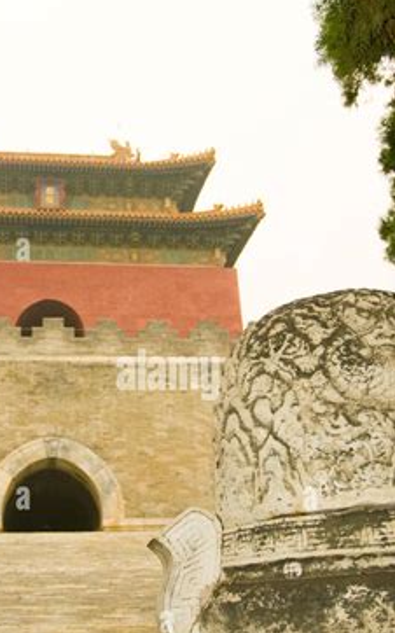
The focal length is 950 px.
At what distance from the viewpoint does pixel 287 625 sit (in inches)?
84.4

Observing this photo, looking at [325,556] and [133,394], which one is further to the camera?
[133,394]

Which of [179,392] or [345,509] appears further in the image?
[179,392]

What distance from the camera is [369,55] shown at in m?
4.51

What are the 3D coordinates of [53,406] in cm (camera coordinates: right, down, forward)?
(-291, 182, 1904)

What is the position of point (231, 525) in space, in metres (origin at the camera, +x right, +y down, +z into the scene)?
(0.09, 0.55, 2.45)

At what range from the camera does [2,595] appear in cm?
998

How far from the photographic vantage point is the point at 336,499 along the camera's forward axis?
2.29 m

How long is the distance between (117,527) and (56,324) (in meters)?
4.44

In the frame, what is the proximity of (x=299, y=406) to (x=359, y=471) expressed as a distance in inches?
8.8

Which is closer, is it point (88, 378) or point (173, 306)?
point (88, 378)

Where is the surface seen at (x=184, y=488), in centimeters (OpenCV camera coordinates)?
(-26, 348, 1900)

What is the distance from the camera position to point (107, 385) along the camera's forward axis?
63.4ft

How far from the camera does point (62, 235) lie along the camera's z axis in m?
23.4

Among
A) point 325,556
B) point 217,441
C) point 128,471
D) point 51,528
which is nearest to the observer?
point 325,556

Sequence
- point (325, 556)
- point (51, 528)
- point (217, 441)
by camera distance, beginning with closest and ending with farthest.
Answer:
point (325, 556) → point (217, 441) → point (51, 528)

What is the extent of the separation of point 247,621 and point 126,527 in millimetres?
16356

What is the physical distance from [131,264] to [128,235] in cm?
76

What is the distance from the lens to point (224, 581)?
236 centimetres

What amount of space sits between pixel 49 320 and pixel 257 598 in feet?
58.3

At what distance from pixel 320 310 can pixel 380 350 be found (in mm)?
207

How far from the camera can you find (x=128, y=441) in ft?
62.7

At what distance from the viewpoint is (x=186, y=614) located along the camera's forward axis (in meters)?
2.41
